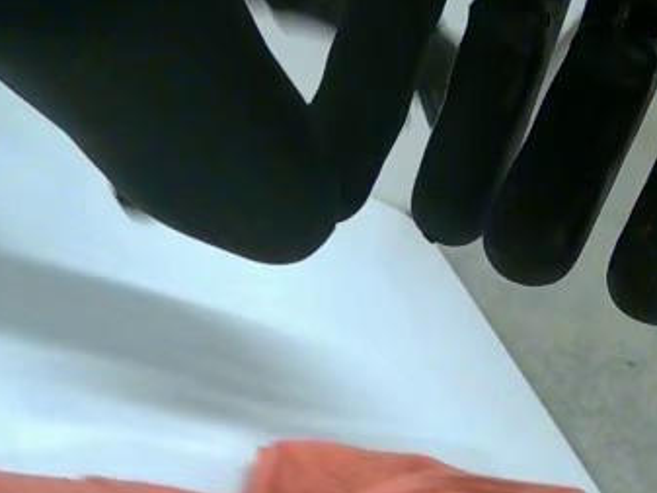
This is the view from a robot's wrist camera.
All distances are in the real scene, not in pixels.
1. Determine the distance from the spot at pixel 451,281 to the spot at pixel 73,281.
About 51.5 cm apart.
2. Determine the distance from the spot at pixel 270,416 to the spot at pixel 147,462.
About 10.1 cm apart.
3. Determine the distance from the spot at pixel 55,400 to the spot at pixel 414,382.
About 31.6 cm apart.
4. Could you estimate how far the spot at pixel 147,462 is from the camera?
Around 37.1 cm.
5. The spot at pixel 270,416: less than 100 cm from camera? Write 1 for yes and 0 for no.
1
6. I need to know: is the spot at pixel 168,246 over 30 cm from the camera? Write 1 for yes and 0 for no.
1
